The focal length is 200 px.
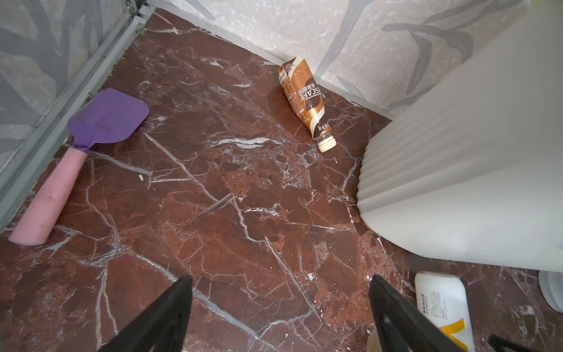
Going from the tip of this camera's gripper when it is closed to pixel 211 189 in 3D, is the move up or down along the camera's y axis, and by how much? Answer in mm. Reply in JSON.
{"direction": "up", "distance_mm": 31}

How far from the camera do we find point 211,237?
0.911 ft

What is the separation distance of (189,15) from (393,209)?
0.493 m

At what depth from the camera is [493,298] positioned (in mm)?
422

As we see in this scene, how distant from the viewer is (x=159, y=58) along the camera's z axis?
0.333 meters

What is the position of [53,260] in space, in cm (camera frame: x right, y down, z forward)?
(-25.2, 8.9, 21.9)

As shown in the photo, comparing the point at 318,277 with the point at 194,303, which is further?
the point at 318,277

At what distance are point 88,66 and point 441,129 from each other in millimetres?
546

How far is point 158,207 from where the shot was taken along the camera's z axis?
0.267 metres

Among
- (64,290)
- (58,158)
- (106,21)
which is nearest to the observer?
(64,290)

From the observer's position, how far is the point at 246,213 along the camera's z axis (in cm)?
30.4

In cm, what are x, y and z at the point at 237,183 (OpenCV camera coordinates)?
(-6.8, 1.3, 31.3)

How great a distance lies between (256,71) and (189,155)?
0.680 feet

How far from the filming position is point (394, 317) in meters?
0.074

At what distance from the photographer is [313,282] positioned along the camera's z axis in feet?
1.002

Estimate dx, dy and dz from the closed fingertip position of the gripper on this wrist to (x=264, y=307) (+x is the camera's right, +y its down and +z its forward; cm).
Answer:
(-2.2, 12.0, 18.0)

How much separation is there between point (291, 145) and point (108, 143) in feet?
0.897

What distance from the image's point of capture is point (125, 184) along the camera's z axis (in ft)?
0.863

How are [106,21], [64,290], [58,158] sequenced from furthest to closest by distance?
1. [106,21]
2. [58,158]
3. [64,290]

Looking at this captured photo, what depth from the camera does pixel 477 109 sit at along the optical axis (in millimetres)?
202

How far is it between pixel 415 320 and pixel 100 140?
1.104 feet

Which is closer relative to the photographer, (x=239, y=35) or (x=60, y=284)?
(x=60, y=284)

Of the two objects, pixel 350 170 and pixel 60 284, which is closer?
pixel 60 284

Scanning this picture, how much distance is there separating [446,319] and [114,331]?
0.439m

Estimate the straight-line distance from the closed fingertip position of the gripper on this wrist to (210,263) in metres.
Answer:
0.207

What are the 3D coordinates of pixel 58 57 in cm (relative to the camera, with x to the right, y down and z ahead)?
(-33.1, -16.4, 29.4)

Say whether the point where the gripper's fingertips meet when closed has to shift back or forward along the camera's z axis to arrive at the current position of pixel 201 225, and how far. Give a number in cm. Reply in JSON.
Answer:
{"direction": "forward", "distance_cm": 18.4}
